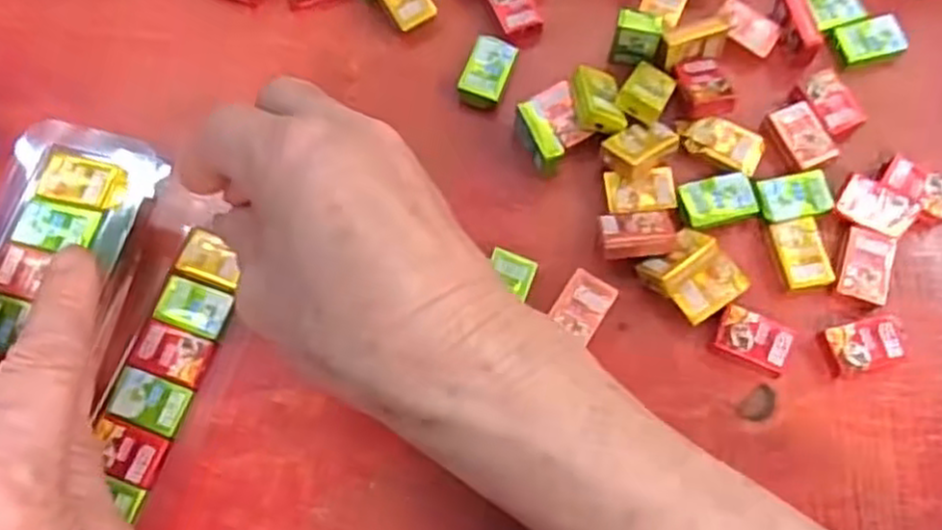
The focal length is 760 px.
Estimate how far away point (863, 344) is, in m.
0.256
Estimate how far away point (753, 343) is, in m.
0.257
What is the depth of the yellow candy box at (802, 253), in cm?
26.9
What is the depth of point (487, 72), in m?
0.292
